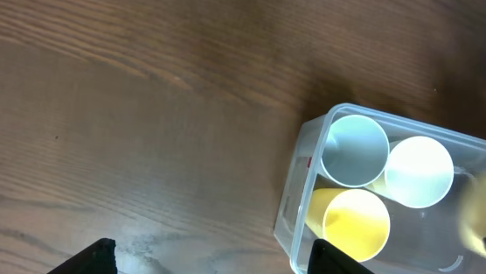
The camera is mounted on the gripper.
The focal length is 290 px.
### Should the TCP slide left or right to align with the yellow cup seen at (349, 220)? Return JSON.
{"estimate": "right"}

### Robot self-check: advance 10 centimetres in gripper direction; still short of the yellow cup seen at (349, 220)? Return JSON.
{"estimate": true}

